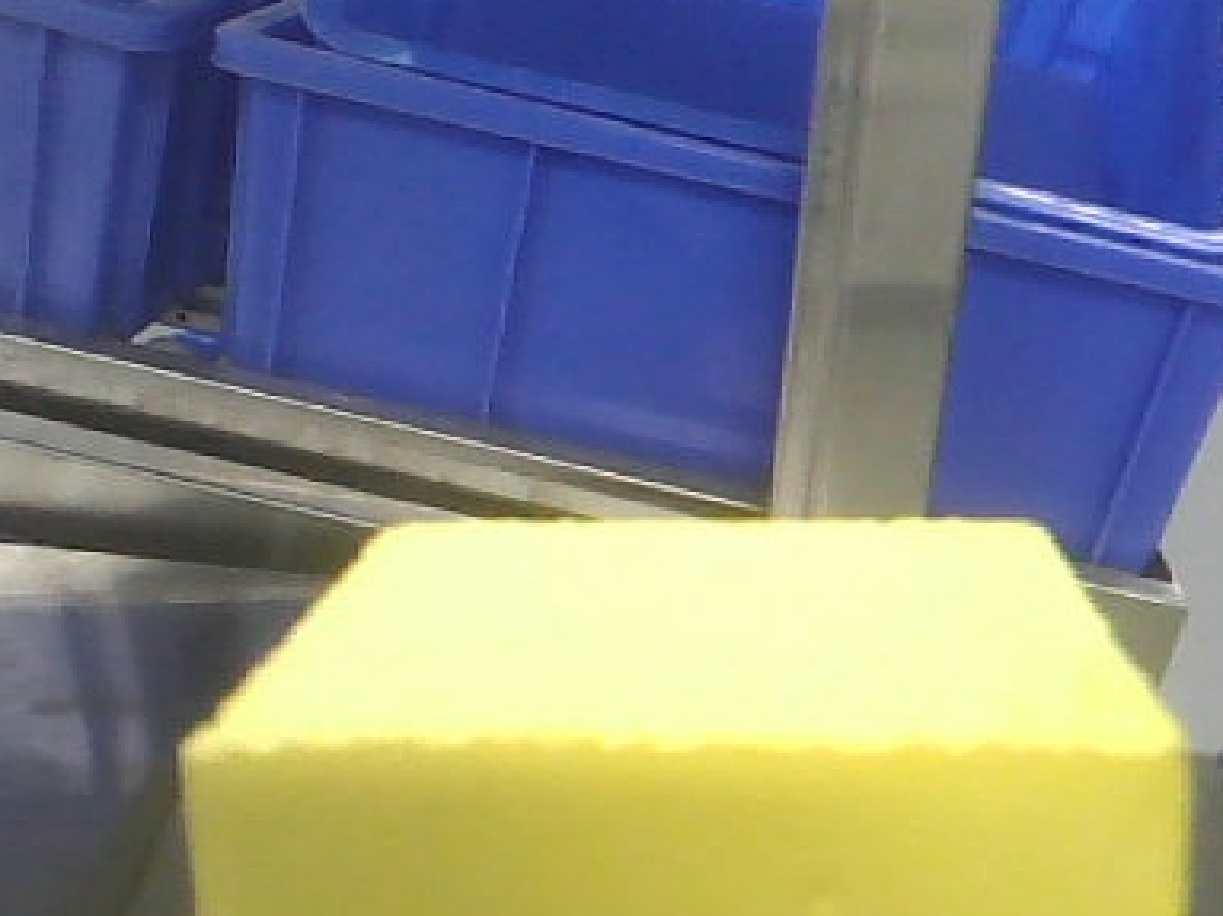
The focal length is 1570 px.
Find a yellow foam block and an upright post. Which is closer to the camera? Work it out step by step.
Yellow foam block: at (688, 869), depth ≈ 7.5 cm
Upright post: at (914, 106), depth ≈ 59.3 cm
Compare the depths: 7.5 < 59.3
Closer to the camera: yellow foam block
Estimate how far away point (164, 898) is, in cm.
9.3
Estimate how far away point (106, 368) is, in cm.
68.8
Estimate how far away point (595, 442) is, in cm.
72.4
